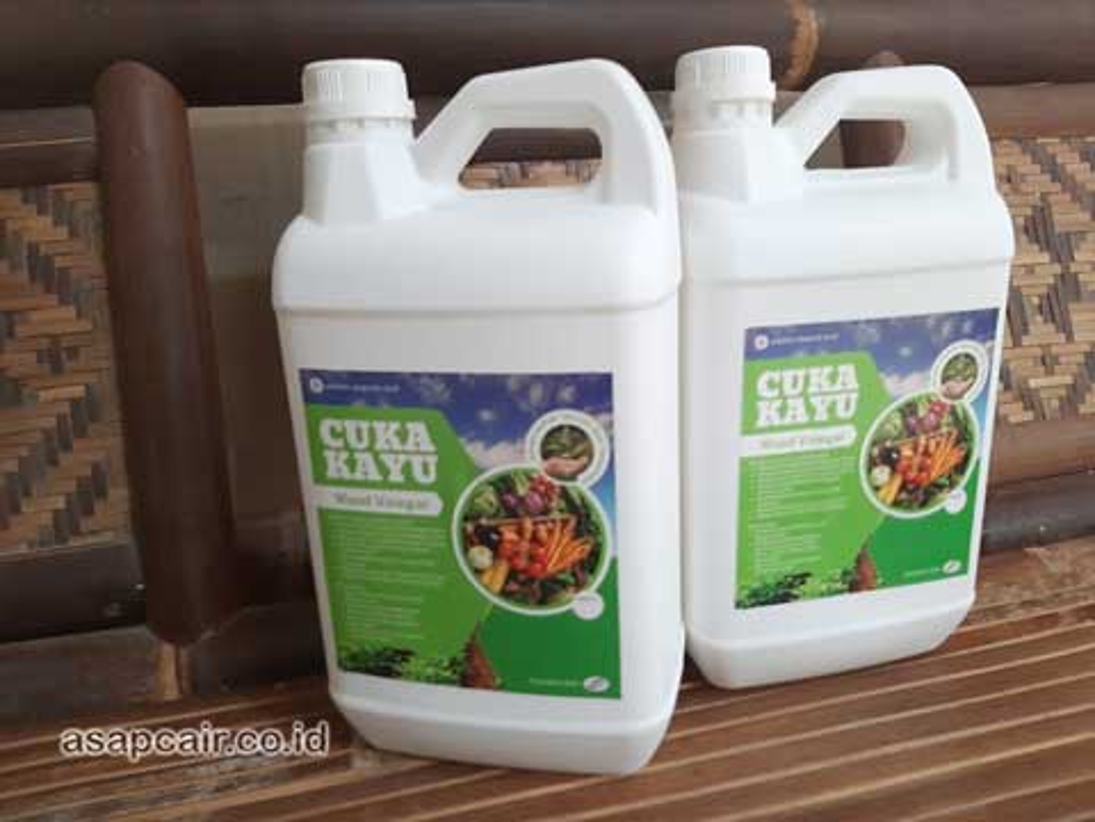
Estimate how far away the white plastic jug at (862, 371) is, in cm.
48.9
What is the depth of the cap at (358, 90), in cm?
39.6
